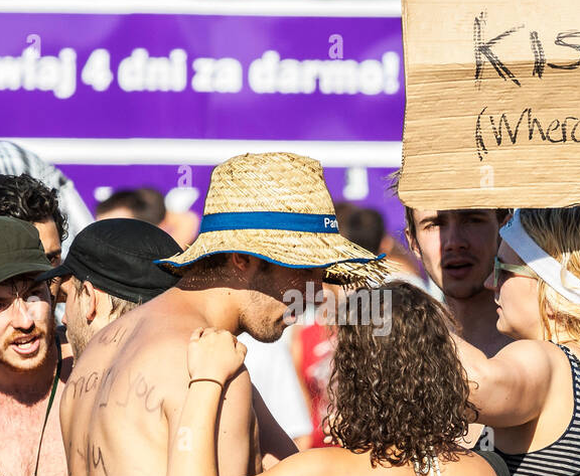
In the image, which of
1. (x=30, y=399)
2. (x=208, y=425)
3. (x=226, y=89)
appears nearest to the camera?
(x=208, y=425)

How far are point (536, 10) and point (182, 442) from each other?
1.21m

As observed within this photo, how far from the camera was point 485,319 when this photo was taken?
428 centimetres

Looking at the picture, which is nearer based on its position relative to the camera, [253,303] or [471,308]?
[253,303]

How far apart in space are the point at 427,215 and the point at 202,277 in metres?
1.06

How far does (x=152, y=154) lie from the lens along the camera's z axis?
7.63m

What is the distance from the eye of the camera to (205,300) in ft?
11.3

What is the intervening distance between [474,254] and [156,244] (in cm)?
81

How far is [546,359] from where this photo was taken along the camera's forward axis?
3479 mm

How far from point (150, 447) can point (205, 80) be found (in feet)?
14.8

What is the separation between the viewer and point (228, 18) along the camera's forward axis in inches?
303

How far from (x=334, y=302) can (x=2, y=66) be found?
14.5 feet

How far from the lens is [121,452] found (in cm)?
331

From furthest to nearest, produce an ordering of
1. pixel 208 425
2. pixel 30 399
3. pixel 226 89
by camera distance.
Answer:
pixel 226 89 → pixel 30 399 → pixel 208 425

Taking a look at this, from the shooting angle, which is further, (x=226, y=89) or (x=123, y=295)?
(x=226, y=89)

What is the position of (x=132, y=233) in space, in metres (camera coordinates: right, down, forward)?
(-0.40, -0.01, 4.23)

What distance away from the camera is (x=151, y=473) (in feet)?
10.8

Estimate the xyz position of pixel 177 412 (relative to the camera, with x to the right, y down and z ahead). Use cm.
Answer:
(-22, 34, 324)

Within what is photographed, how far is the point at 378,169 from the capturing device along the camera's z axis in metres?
7.69

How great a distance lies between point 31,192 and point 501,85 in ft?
5.15

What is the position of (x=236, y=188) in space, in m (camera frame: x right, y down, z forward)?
(-0.11, -0.10, 3.54)

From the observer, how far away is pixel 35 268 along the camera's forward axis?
401 cm

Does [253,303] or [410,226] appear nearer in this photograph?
[253,303]
